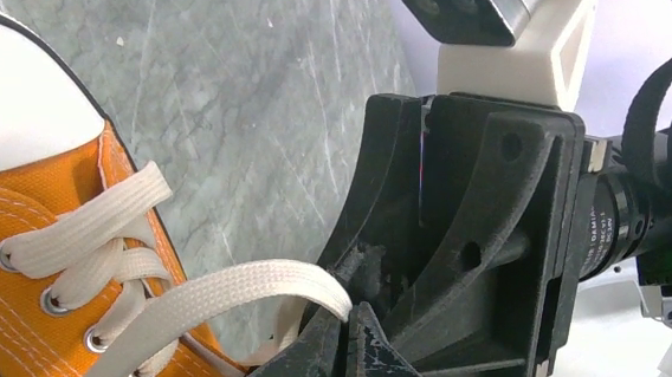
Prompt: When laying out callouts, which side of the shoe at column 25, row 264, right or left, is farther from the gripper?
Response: left

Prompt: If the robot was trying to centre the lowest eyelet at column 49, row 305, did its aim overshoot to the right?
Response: yes

